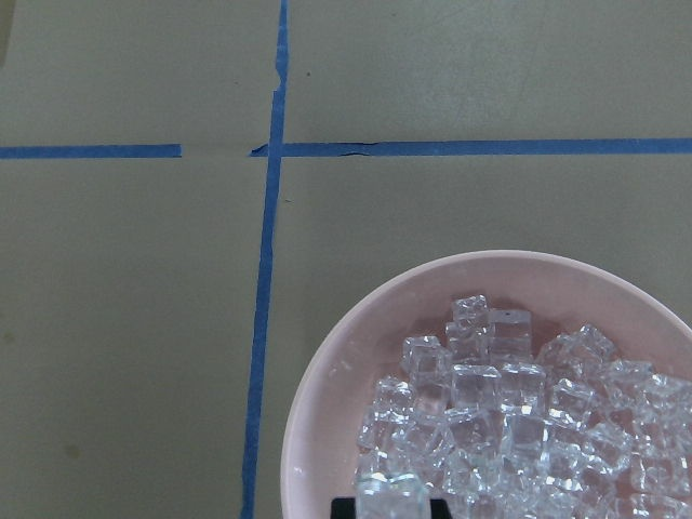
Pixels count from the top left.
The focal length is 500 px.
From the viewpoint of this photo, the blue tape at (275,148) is 36.2 cm away.
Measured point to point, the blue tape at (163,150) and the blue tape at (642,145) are 33.4 cm apart.
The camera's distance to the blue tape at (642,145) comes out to 32.5 cm.
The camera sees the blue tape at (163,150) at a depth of 37.5 cm.
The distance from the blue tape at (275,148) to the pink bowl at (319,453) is 21.1 cm.
